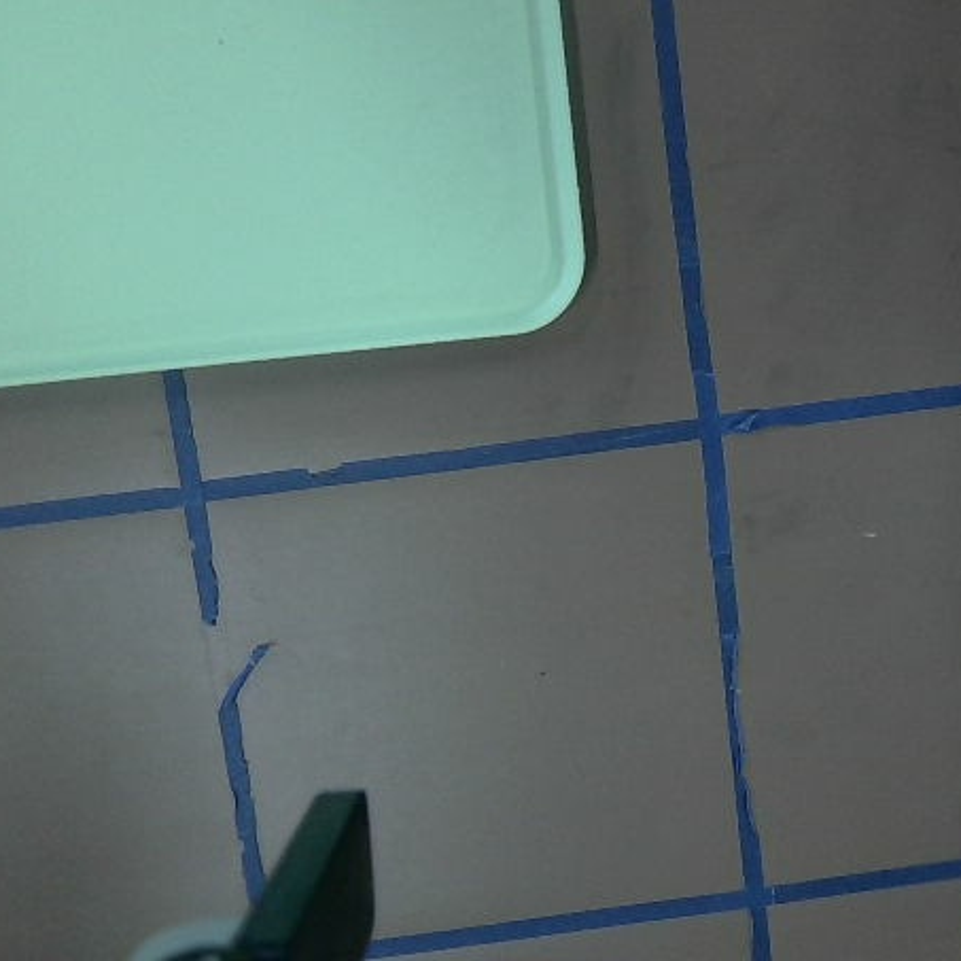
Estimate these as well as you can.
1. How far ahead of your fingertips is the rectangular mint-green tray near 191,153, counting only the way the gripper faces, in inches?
I'd say 12 in.
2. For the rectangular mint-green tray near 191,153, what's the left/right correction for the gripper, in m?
Best guess: 0.19 m left.
